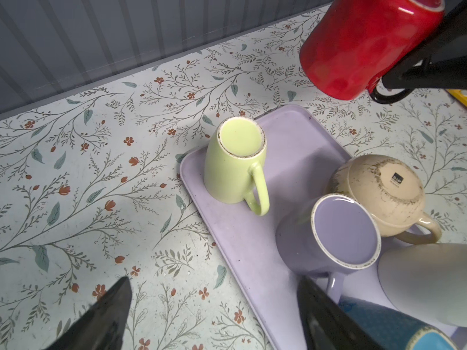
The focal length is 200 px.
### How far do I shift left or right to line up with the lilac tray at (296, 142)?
0.154 m right

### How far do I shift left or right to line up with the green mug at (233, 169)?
0.025 m right

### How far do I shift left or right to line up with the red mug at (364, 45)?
0.138 m right

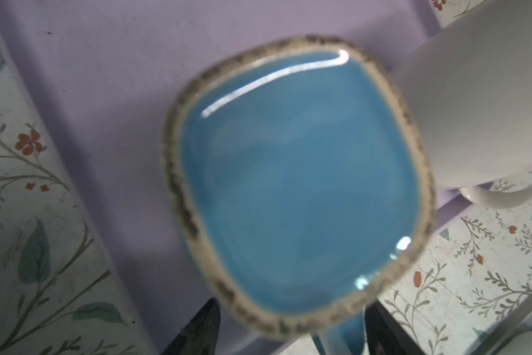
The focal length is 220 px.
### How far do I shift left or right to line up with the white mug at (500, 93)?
0.076 m right

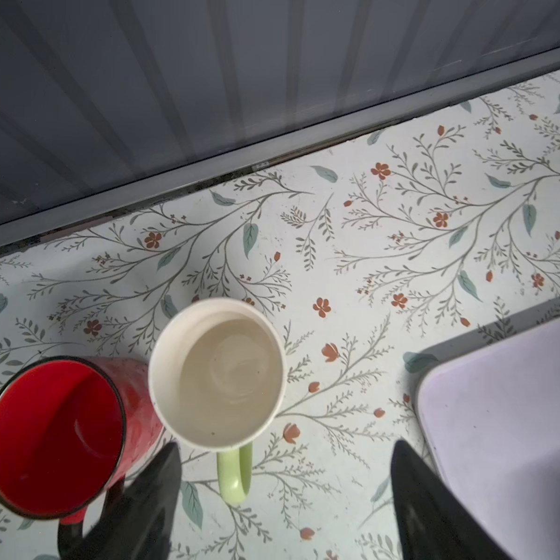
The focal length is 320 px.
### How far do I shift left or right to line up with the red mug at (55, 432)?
0.177 m left

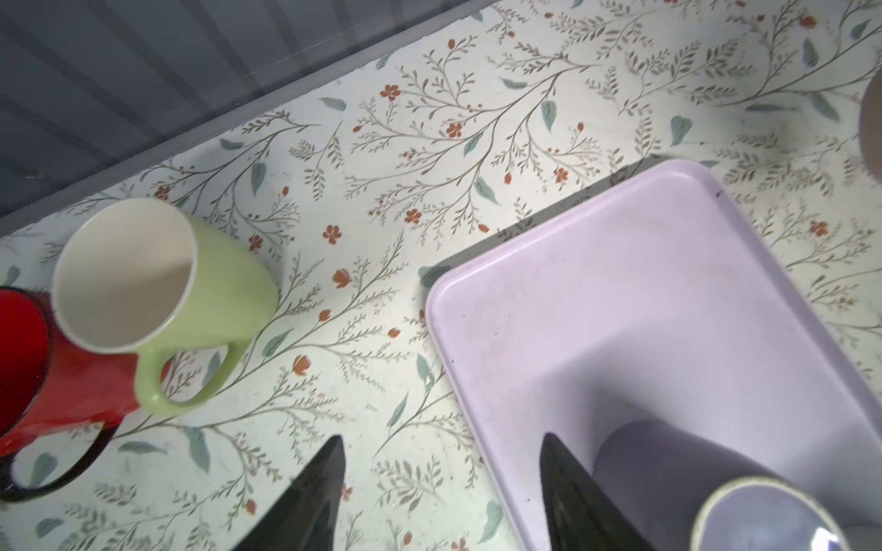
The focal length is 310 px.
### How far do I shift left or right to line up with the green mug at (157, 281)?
0.201 m left

